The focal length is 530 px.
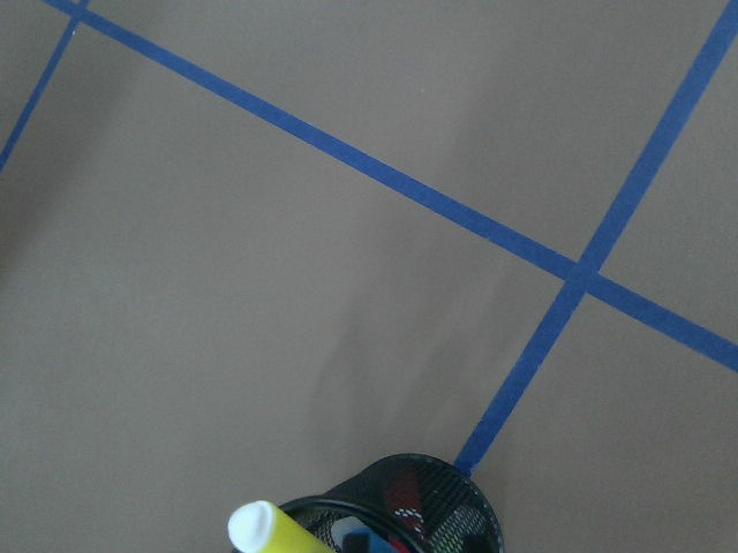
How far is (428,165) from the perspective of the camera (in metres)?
0.278

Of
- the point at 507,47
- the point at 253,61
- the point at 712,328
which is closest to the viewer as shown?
the point at 712,328

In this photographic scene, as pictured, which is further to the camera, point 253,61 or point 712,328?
point 253,61

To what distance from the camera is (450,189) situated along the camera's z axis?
272 millimetres

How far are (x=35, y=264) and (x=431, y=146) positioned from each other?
293 millimetres

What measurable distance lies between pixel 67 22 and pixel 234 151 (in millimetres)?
197

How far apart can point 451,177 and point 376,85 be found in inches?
2.79

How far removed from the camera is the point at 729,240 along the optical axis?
22.5 cm

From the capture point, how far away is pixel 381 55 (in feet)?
0.973

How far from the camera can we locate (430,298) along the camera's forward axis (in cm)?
26.9

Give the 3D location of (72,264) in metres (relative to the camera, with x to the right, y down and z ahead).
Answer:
(-0.203, -0.007, 0.363)

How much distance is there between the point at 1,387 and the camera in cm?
37.4

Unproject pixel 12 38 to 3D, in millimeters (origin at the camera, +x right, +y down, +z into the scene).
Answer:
(-283, -187, 418)

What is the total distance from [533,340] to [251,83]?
22.4 cm

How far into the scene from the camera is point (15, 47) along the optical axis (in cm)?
41.5

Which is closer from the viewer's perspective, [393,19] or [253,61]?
[393,19]

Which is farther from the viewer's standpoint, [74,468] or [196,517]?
[74,468]

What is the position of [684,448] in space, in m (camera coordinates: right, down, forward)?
(0.132, 0.073, 0.221)

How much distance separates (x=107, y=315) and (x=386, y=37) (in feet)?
0.804

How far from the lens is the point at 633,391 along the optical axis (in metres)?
0.231

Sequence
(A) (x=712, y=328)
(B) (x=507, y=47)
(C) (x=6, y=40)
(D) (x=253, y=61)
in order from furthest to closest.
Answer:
(C) (x=6, y=40) > (D) (x=253, y=61) > (B) (x=507, y=47) > (A) (x=712, y=328)

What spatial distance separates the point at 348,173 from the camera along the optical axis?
0.966ft

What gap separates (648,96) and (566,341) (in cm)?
11.9
